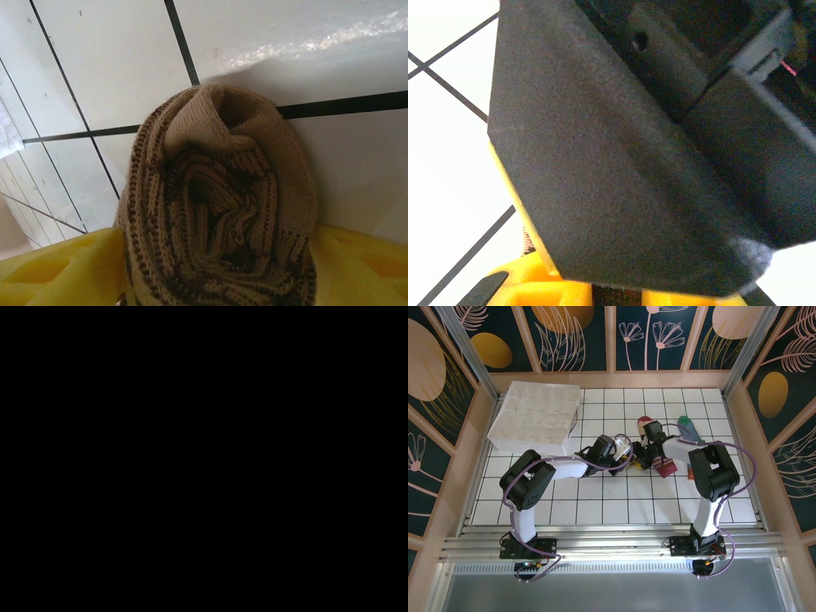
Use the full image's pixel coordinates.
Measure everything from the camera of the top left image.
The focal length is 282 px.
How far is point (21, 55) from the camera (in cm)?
19.0
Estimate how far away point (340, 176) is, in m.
0.08
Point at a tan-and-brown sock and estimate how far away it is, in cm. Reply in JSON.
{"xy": [217, 206], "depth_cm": 8.8}
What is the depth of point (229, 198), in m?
0.09
